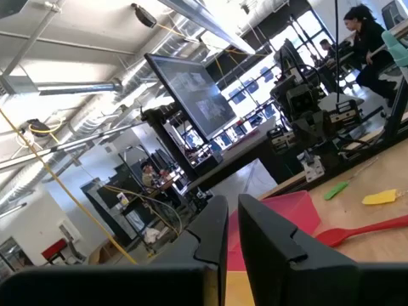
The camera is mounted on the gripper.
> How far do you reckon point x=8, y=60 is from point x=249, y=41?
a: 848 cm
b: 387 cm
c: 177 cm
b
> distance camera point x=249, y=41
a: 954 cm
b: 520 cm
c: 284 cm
b
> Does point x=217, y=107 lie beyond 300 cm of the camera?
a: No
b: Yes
a
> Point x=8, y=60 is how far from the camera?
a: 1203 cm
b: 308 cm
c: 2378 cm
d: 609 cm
b
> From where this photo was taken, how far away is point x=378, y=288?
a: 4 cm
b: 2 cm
a
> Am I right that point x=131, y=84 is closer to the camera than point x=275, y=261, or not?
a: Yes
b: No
b
